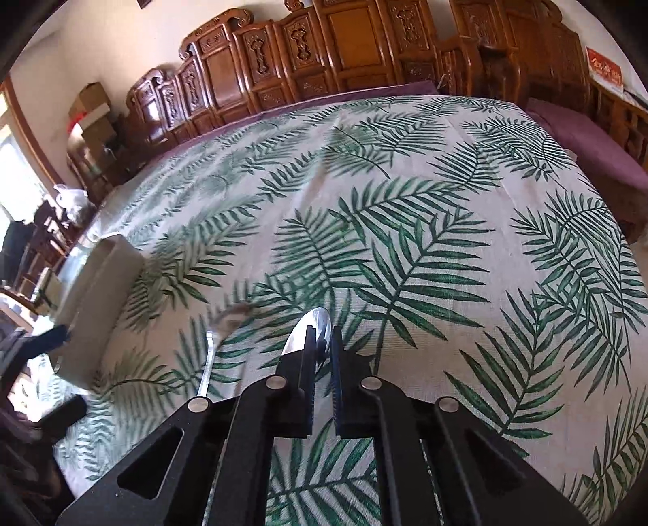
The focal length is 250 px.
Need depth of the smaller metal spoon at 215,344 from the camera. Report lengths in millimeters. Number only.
169
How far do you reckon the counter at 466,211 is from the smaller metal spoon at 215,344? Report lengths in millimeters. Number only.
225
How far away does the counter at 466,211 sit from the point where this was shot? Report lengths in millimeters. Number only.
178
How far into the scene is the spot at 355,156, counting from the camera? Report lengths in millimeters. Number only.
270
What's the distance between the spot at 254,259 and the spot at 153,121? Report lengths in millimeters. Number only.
1828
